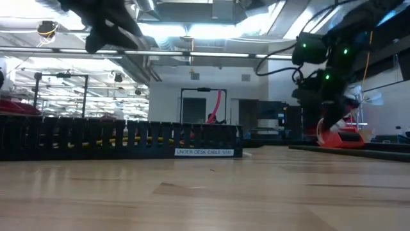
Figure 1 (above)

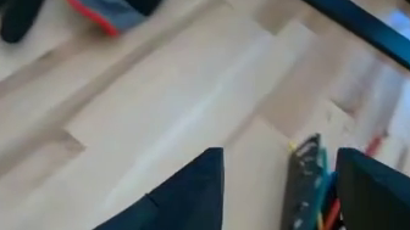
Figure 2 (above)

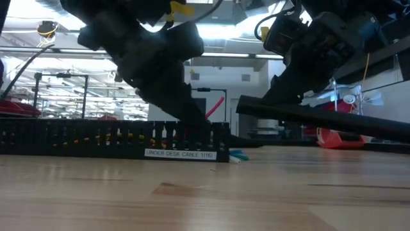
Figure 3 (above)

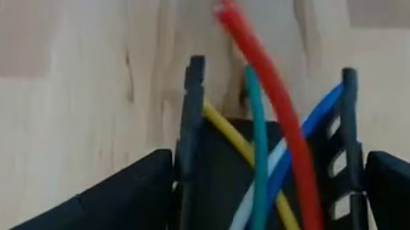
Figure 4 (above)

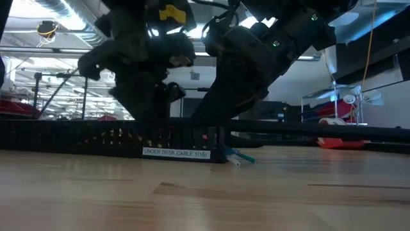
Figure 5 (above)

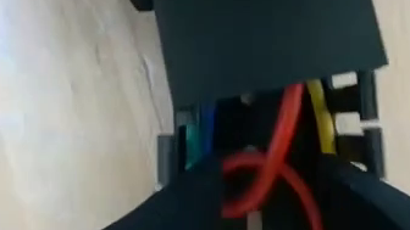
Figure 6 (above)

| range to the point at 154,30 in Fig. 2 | 39.3cm |
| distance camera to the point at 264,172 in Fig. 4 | 12.7cm |
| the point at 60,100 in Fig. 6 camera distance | 12.5cm |
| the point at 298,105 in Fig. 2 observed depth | 40.5cm |
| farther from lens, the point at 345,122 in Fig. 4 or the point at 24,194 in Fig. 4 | the point at 24,194 in Fig. 4 |
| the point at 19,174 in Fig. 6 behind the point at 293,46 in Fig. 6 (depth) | 4.0cm |
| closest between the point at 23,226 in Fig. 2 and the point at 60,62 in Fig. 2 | the point at 23,226 in Fig. 2 |
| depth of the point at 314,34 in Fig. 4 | 16.2cm |
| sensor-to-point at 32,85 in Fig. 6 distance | 12.6cm |
